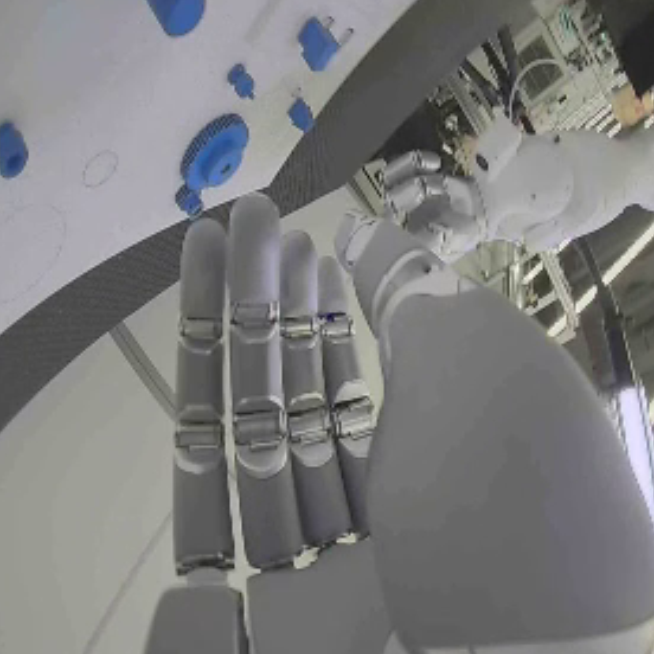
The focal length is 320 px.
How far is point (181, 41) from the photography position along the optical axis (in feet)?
0.484

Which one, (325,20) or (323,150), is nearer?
(325,20)

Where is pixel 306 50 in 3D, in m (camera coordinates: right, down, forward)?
(-0.023, -0.157, 0.204)

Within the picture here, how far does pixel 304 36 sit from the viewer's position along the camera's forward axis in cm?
20.4

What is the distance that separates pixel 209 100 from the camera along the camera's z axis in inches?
8.30

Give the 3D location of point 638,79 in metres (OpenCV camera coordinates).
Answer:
(2.600, -1.898, 1.629)

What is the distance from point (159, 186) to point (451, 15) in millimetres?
384

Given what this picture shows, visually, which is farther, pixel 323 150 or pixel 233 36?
pixel 323 150

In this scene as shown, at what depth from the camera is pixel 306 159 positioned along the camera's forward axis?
0.477 m

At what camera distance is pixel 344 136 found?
50.3 centimetres

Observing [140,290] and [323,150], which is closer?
[140,290]

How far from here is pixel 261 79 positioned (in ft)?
0.762

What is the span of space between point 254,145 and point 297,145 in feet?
0.333

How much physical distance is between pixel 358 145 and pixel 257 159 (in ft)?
1.066

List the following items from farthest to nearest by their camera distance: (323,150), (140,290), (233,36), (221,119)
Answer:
(323,150) → (140,290) → (221,119) → (233,36)

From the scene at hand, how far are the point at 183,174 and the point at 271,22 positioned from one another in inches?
4.62

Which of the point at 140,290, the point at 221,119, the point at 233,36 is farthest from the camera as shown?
the point at 140,290

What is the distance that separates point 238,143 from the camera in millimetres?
261

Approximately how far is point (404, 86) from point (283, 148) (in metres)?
0.250

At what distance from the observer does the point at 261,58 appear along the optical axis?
0.210 m

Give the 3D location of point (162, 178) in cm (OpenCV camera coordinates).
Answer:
(-13.5, -9.3, 23.8)

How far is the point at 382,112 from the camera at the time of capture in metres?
0.527

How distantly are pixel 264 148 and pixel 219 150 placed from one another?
105 millimetres
